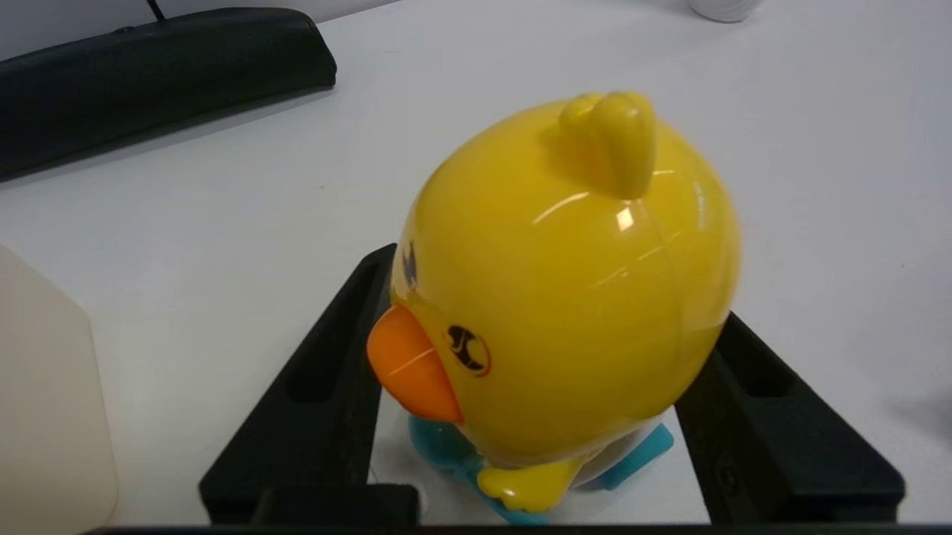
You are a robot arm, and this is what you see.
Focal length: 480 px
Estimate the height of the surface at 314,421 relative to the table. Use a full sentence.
The surface at 314,421 is 87 millimeters above the table.
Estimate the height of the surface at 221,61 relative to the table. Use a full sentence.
The surface at 221,61 is 30 millimeters above the table.
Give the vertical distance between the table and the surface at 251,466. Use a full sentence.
Relative to the table, the height of the surface at 251,466 is 91 millimeters.
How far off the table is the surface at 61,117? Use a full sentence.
The surface at 61,117 is 21 millimeters above the table.
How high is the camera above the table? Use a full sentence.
The camera is 162 millimeters above the table.
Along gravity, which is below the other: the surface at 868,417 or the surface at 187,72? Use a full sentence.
The one that's lower is the surface at 868,417.
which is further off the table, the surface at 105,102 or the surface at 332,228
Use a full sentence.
Of the surface at 105,102 and the surface at 332,228, the surface at 105,102 is higher.
